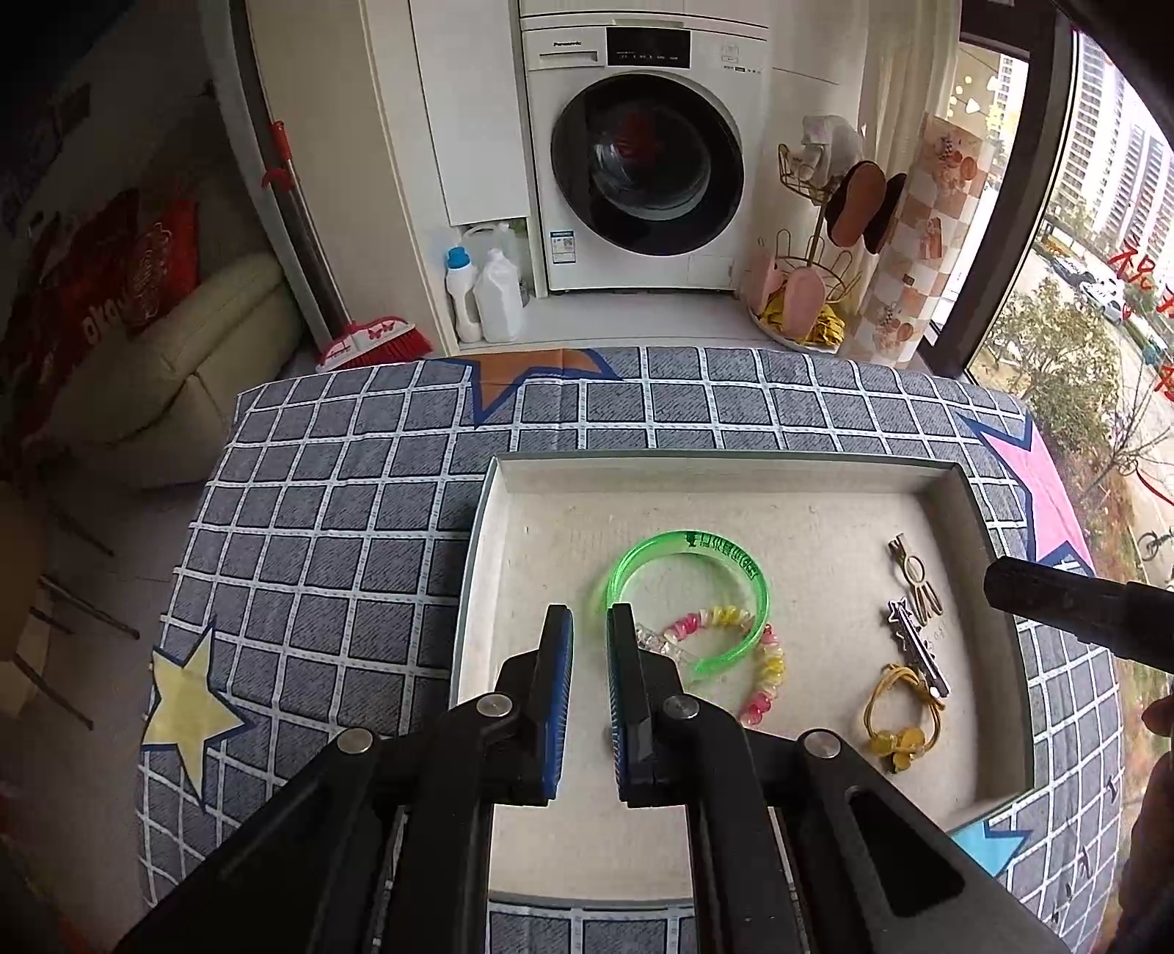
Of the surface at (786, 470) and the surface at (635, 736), the surface at (786, 470) is lower.
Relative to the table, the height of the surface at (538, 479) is 0.6 inches.
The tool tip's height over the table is 3.4 inches.
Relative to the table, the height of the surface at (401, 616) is 0.0 inches.
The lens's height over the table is 8.5 inches.
